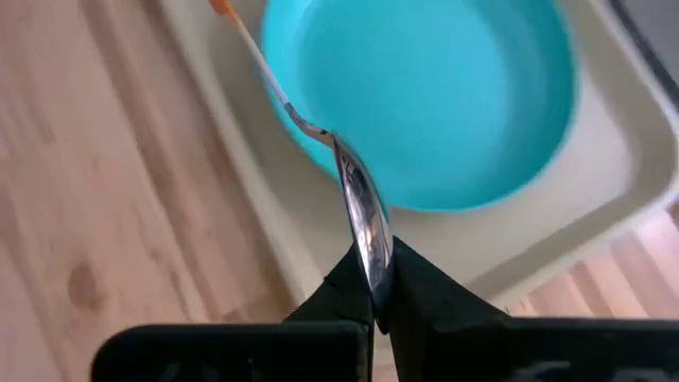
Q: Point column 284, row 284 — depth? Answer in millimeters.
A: roughly 248 millimeters
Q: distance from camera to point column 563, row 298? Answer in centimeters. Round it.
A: roughly 27 centimeters
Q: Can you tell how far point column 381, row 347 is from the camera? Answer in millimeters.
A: roughly 245 millimeters
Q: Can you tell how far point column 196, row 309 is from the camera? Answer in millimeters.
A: roughly 237 millimeters
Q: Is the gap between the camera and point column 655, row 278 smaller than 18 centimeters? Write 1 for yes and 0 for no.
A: 0
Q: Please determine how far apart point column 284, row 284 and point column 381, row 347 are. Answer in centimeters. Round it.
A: roughly 8 centimeters
